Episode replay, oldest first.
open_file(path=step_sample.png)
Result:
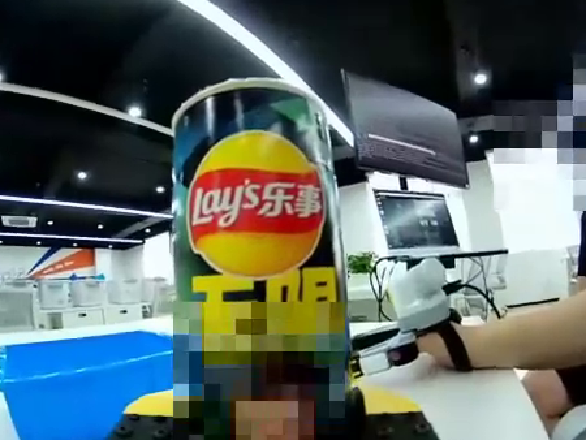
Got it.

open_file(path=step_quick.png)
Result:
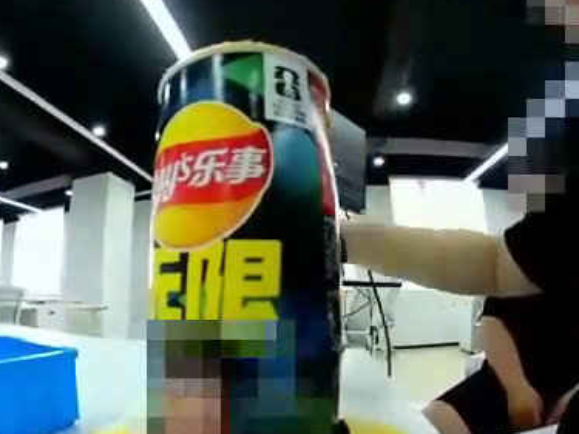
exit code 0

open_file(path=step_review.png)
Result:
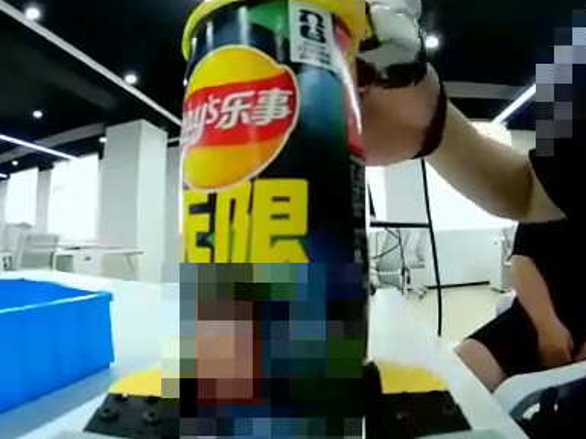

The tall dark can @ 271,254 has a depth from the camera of 8 centimeters.
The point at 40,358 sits 16 centimeters from the camera.
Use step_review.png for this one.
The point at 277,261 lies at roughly 8 centimeters from the camera.
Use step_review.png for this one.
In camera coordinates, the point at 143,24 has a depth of 244 centimeters.
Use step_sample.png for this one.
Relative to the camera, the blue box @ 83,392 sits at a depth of 13 centimeters.
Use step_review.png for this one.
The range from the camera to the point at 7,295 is 25 centimeters.
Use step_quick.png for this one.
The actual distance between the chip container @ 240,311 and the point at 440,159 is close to 499 centimeters.
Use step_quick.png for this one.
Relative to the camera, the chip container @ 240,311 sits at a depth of 8 centimeters.
